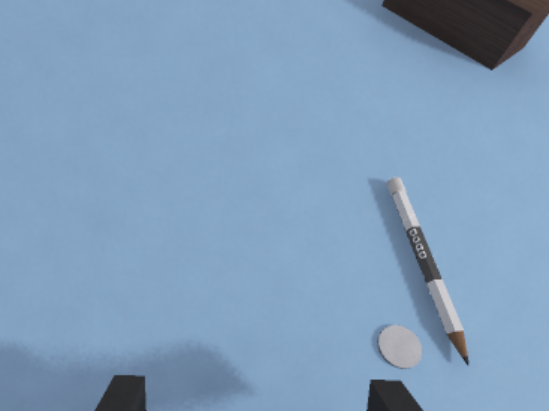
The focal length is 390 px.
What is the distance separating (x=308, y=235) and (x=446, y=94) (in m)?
0.190

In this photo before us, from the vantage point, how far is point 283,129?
0.292m

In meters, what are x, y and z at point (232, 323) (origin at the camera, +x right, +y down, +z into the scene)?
(-0.023, 0.063, 0.195)

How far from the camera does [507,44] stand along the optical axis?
360mm

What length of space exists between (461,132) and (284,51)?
15.6 cm

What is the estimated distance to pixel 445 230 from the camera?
0.843ft

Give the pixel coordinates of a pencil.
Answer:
(428,268)

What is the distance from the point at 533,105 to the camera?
0.353m

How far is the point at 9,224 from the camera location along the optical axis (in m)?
0.208

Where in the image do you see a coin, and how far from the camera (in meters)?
[400, 347], 0.201 meters

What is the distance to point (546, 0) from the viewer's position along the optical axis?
0.356 meters

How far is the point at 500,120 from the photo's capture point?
0.335m

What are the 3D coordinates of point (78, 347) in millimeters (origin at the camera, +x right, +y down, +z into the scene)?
(-97, 71, 174)

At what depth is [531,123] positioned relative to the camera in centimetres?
33.8

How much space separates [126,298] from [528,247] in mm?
246
